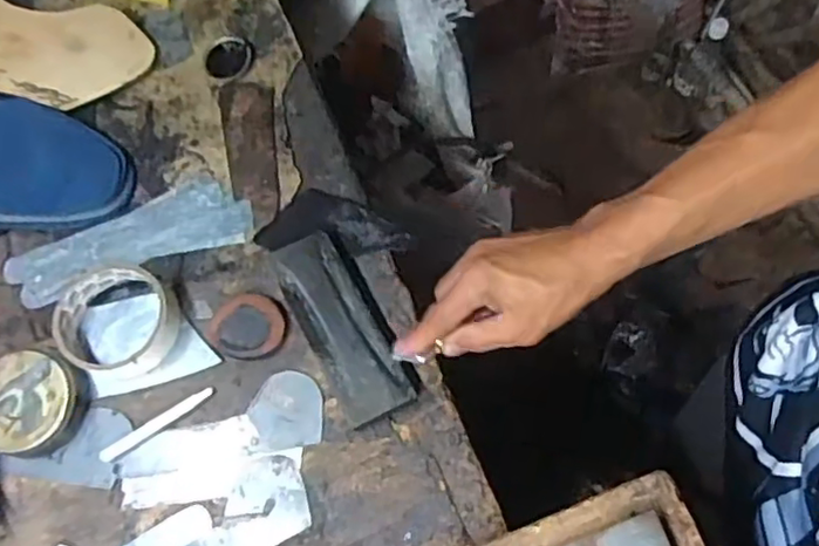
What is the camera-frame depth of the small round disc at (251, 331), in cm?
53.5
